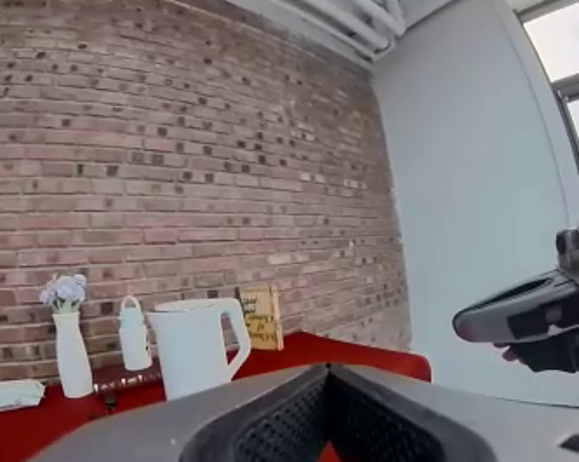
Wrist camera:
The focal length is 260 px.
> I want to know how far the surface at 211,115 is from the camera. [centimetres] Round it. Spell it out.
one hundred nine centimetres
> Which is further off, the surface at 329,270 or the surface at 371,207?
the surface at 371,207
> what depth is the surface at 301,7 at
[centimetres] Round it. Spell it out.
one hundred twenty-nine centimetres
